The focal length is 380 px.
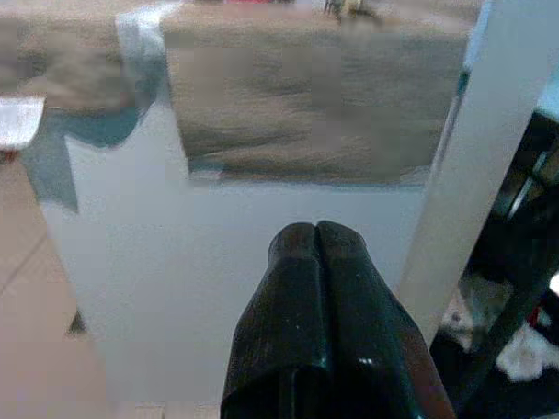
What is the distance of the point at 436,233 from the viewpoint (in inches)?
22.35

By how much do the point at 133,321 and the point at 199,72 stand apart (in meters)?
0.467

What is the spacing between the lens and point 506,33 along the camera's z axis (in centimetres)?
40.1

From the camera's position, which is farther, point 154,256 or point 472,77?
point 154,256

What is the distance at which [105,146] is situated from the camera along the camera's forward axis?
470 mm

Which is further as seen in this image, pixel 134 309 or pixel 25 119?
pixel 134 309

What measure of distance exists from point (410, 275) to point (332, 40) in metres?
0.404

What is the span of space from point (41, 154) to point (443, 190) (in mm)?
532

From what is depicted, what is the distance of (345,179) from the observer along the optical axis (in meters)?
0.493

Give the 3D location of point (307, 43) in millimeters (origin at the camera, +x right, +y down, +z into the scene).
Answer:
(30, -174, 391)

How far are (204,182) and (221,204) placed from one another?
0.040m

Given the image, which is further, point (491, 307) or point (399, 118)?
point (491, 307)

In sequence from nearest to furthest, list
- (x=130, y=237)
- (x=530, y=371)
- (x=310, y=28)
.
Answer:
(x=310, y=28)
(x=130, y=237)
(x=530, y=371)

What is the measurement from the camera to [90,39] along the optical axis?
380mm

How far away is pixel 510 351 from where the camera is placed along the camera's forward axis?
2.528 feet

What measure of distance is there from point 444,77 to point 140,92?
1.129 ft

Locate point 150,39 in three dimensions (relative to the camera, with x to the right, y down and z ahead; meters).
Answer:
(-0.133, -0.175, 0.387)

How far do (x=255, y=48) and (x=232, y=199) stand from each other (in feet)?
0.662

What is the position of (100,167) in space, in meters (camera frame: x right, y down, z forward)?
(-0.230, -0.054, 0.487)

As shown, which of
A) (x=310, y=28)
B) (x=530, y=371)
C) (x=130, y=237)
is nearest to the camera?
(x=310, y=28)

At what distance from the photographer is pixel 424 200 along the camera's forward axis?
0.530 meters

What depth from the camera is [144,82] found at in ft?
1.371

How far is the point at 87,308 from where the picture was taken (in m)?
0.641
